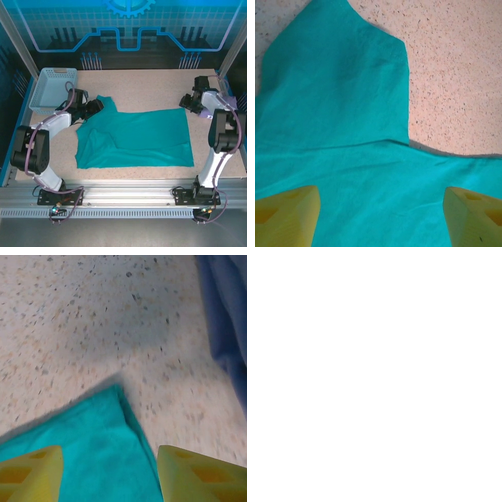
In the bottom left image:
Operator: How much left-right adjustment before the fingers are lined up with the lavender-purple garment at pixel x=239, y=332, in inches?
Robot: Roughly 2.4 inches to the right for the lavender-purple garment at pixel x=239, y=332.
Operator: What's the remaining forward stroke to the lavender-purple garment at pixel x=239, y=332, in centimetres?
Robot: Approx. 2.6 centimetres.
